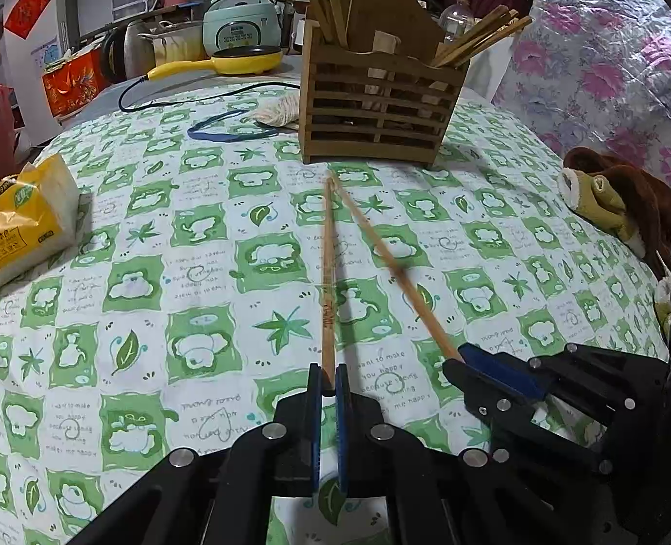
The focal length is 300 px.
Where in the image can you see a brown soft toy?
[619,195]

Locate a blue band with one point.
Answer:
[230,130]

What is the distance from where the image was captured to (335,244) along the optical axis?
0.207 meters

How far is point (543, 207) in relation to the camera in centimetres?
29.9

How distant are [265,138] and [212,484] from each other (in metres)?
0.310

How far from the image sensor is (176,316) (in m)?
0.156

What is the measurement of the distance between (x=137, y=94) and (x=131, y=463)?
2.037 feet

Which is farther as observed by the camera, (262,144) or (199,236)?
(262,144)

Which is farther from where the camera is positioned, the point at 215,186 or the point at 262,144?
the point at 262,144

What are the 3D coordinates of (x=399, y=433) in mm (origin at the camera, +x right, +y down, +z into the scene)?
(19, 46, 76)

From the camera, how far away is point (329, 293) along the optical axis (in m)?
0.181

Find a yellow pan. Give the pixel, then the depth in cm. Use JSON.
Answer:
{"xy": [244, 61], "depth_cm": 45.1}

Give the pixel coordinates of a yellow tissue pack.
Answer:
(18,220)

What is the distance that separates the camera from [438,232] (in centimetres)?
23.4

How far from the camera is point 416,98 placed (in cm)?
23.7

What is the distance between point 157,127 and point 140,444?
36.3 cm

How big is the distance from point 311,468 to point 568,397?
0.446 feet

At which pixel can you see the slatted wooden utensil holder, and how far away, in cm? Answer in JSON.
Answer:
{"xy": [378, 98], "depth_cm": 23.1}

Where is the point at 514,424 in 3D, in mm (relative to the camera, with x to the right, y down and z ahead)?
(79, 64, 100)

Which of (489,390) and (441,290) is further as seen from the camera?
(441,290)

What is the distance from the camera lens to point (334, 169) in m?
0.268

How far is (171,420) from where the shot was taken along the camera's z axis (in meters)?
0.120
